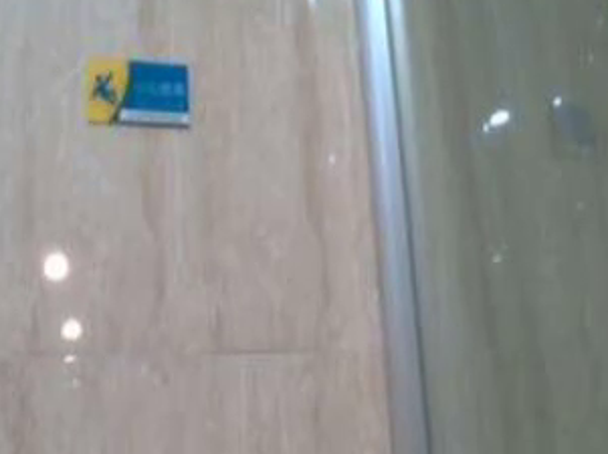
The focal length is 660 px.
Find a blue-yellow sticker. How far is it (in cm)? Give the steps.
Location: (130, 91)
Edges: (85, 90), (188, 93)
Span in the image = √((188 - 85)² + (93 - 90)²) = 103 px
Physical span ≈ 11.5 cm
Depth = focal length × physical span / span in the image = 660 × 11.5 / 103 = 73.7 cm
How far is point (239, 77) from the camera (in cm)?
78.2
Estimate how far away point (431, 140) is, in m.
0.75
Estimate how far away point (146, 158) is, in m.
0.74
